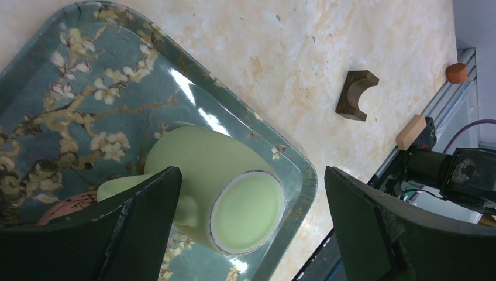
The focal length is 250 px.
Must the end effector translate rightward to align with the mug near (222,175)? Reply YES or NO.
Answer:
NO.
